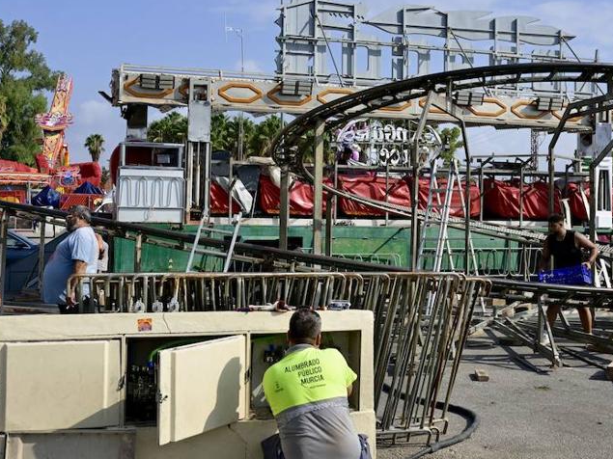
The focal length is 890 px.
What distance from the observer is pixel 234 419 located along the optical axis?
5321mm

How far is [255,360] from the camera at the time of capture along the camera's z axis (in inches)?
221

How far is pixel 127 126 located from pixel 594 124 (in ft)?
37.0

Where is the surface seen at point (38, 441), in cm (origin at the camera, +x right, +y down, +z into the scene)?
(-150, 118, 507)

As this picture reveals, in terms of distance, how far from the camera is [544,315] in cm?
1065

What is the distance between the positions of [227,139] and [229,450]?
44.5 meters

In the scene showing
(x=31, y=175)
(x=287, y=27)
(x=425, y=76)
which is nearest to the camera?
(x=425, y=76)

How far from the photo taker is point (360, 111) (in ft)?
39.2

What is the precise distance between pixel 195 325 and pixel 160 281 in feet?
2.65

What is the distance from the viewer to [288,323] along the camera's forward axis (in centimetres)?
552

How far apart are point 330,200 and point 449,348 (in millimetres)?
7517

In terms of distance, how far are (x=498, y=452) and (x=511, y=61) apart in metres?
28.1

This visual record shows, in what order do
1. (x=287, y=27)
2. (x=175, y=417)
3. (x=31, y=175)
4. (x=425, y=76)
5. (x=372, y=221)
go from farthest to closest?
(x=31, y=175), (x=287, y=27), (x=372, y=221), (x=425, y=76), (x=175, y=417)

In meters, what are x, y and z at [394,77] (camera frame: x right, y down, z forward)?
(2.93, -5.08, 29.33)

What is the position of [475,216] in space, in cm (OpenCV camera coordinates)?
(397, -31, 2073)

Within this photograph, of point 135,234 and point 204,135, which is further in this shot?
point 204,135

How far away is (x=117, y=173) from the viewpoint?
19.2 m

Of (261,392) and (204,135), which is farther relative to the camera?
(204,135)

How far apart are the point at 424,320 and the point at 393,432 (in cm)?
85

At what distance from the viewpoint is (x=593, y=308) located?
1101cm

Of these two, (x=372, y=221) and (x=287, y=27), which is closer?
(x=372, y=221)

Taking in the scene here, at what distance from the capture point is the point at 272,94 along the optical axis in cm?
2283

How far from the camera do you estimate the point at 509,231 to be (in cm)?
1595
